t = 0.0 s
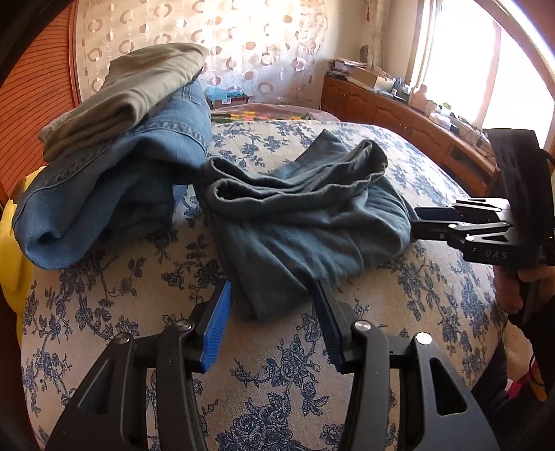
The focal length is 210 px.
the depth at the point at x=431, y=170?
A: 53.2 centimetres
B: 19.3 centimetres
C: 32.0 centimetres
C
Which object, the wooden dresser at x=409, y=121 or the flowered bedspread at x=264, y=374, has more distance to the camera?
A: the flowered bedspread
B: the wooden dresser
B
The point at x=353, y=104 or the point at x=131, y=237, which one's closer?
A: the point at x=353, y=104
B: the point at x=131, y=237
B
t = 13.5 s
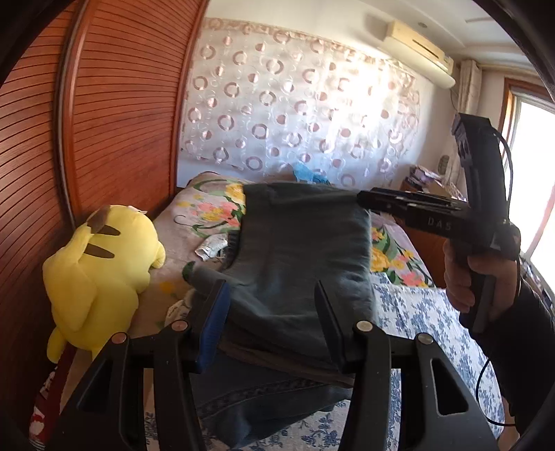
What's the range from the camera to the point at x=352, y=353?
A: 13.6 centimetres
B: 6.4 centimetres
B
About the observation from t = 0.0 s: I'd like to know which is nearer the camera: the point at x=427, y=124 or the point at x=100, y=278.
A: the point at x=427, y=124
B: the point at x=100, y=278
B
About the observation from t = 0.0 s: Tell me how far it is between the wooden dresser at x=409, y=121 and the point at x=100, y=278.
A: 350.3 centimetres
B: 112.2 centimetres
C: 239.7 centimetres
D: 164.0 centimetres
D
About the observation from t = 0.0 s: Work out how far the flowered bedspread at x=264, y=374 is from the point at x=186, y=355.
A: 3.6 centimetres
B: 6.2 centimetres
B
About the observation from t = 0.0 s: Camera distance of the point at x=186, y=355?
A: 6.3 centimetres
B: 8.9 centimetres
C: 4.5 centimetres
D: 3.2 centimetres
A
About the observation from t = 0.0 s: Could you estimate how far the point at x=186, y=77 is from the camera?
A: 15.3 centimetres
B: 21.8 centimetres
A
